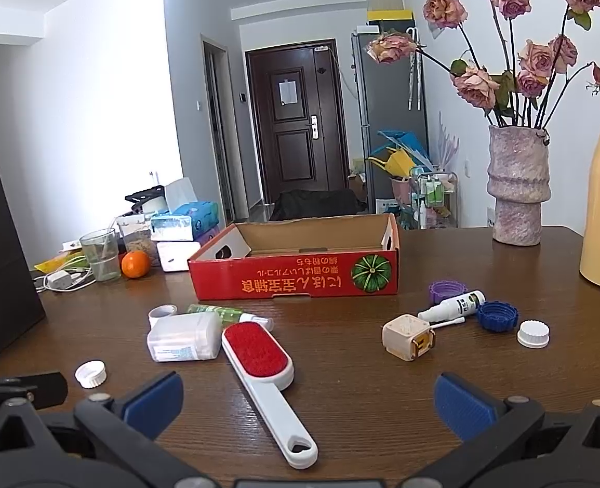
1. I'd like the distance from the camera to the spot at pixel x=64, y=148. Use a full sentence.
Looking through the camera, the spot at pixel x=64, y=148 is about 3001 mm away.
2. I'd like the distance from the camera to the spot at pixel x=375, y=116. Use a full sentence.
Looking through the camera, the spot at pixel x=375, y=116 is about 3109 mm away.
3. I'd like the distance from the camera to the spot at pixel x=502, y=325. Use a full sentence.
Looking through the camera, the spot at pixel x=502, y=325 is about 410 mm away.
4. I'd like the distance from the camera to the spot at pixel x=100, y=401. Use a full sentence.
Looking through the camera, the spot at pixel x=100, y=401 is about 82 mm away.
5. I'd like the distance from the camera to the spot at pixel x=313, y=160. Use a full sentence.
Looking through the camera, the spot at pixel x=313, y=160 is about 4971 mm away.
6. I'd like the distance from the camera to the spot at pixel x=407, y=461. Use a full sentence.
Looking through the camera, the spot at pixel x=407, y=461 is about 262 mm away.
